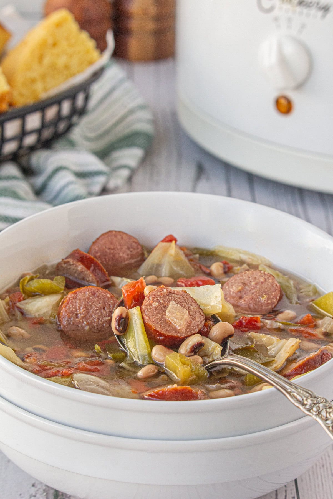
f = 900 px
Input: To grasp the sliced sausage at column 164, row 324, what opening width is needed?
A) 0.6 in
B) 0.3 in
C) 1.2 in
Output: C
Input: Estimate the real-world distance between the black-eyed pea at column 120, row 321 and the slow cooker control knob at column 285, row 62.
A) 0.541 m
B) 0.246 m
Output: B
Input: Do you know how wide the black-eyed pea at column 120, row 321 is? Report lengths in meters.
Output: 0.008 m.
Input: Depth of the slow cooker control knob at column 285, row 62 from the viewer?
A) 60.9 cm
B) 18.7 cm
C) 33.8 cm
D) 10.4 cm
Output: A
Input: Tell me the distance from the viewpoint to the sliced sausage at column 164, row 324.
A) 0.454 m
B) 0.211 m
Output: A
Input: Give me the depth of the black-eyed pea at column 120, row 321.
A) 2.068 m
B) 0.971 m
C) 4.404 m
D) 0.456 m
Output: D
